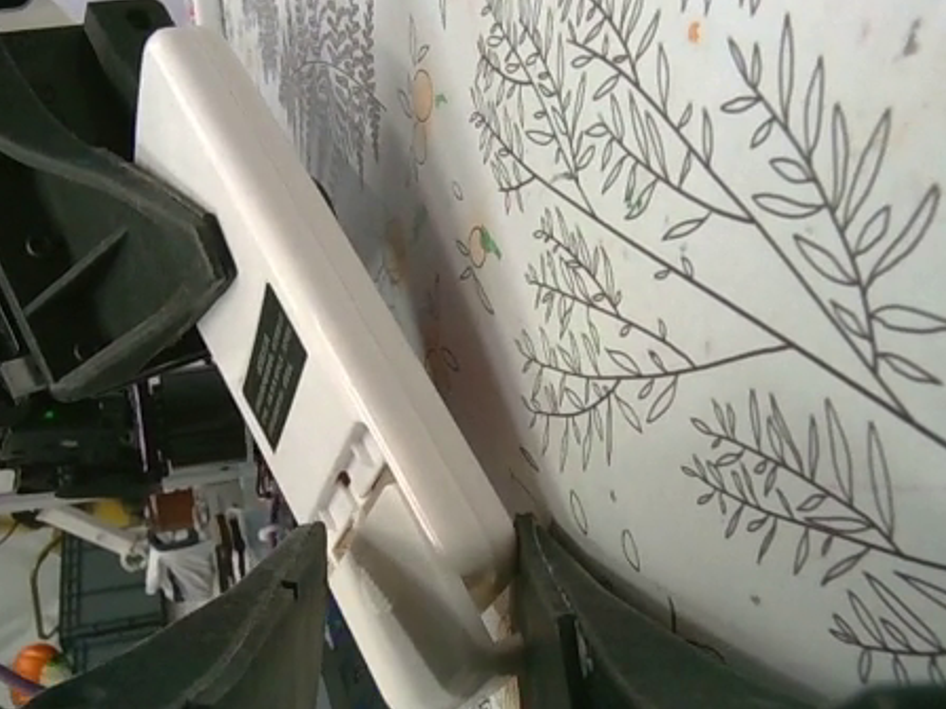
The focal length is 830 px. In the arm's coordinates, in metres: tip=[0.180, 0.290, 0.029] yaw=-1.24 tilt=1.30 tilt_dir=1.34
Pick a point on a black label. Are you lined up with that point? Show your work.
Black label: at (279, 351)
Where the gripper would land if it went straight down: (419, 542)
Offset right in the image ≈ -0.028 m
Offset up in the image ≈ 0.031 m
Image right, in the arm's axes = (cos(yaw), sin(yaw)) = (cos(-1.24), sin(-1.24)) = (0.325, -0.946)
Image up, in the arm's axes = (-sin(yaw), cos(yaw)) = (0.946, 0.325)
Move = offset right * image right + offset up * image up = -0.028 * (0.325, -0.946) + 0.031 * (0.946, 0.325) = (0.020, 0.037) m
Goal = tip + move = (0.180, 0.290) + (0.020, 0.037) = (0.200, 0.327) m
Length of the move = sqrt(0.020^2 + 0.037^2) = 0.042 m
Lined up (within 0.02 m)? 0.042 >= 0.02, so no
